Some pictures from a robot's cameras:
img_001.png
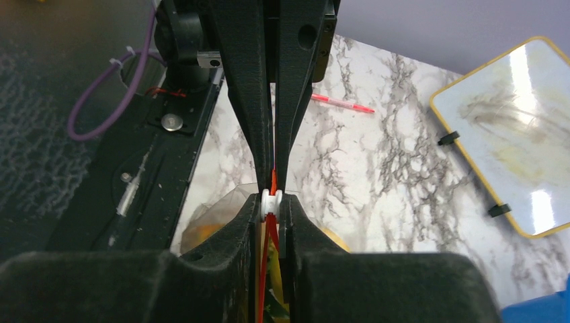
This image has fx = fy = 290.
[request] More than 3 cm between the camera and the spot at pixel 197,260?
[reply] yes
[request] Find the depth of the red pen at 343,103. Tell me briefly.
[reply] 53 cm from the camera.
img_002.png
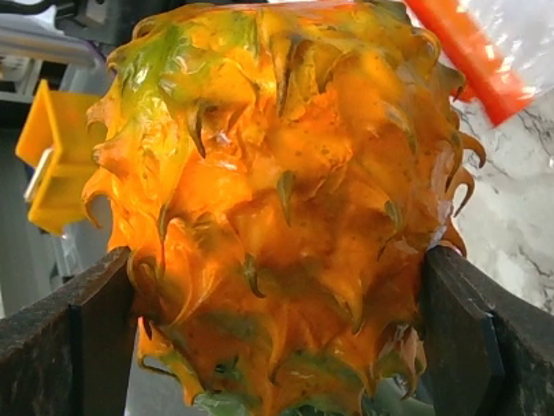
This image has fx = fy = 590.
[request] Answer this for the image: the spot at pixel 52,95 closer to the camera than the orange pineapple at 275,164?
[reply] no
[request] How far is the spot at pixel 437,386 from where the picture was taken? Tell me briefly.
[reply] It's about 12 cm away.
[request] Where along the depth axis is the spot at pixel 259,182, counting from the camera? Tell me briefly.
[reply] I'd estimate 11 cm.
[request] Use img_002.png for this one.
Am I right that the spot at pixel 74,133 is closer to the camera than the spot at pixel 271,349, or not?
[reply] no
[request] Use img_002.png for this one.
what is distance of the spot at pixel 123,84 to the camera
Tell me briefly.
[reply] It's 13 cm away.
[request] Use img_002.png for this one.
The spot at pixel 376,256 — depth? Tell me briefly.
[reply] 11 cm, roughly.
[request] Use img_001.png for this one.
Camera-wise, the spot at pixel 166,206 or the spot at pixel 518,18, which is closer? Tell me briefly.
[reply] The spot at pixel 166,206.
